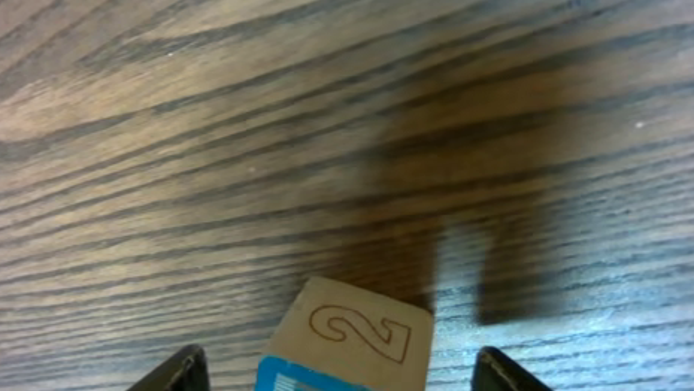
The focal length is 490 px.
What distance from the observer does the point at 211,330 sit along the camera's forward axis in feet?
0.417

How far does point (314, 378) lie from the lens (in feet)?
0.282

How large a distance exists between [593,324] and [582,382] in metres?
0.015

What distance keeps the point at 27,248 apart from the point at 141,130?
0.184 feet

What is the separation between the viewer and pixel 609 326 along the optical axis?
0.100 metres

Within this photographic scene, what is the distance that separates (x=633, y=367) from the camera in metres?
0.102

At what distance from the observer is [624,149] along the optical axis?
0.089m

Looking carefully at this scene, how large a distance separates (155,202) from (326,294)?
1.91 inches

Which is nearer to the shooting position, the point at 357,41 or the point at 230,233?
the point at 357,41

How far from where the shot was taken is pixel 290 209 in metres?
0.110

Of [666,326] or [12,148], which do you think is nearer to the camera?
[666,326]

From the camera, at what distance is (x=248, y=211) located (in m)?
0.113

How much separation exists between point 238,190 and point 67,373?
91mm

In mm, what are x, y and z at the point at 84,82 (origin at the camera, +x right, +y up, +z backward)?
(-62, 27, -113)

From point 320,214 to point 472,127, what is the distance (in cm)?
3.8

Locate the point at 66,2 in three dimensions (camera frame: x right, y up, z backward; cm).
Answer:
(-6.4, 4.4, -10.7)

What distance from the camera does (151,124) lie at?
11.2 centimetres

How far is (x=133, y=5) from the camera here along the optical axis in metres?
0.104

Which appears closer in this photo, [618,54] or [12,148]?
[618,54]

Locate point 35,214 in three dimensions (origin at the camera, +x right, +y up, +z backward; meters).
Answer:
(-0.085, -0.005, -0.130)

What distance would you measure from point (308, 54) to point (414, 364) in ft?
0.212
